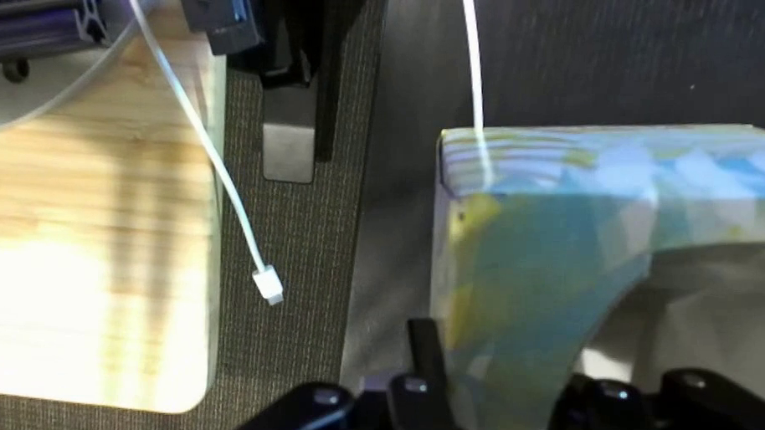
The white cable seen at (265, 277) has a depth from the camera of 283 mm.
